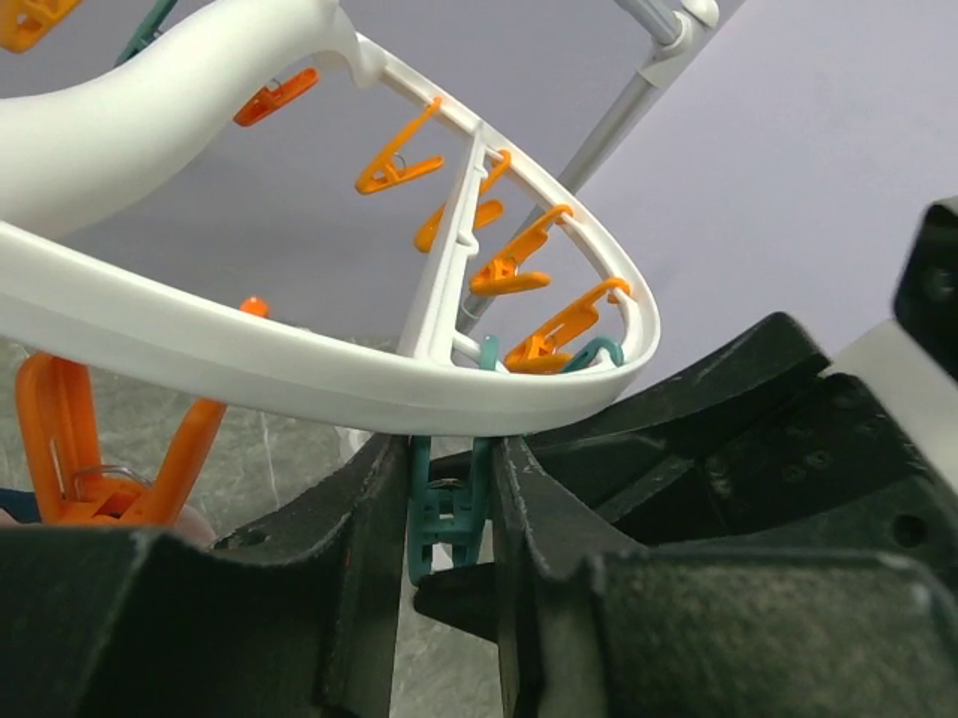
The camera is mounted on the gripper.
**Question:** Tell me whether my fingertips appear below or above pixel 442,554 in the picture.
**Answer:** above

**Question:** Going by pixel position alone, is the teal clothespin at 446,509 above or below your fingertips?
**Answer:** below

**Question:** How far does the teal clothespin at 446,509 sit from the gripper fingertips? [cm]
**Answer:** 2.0

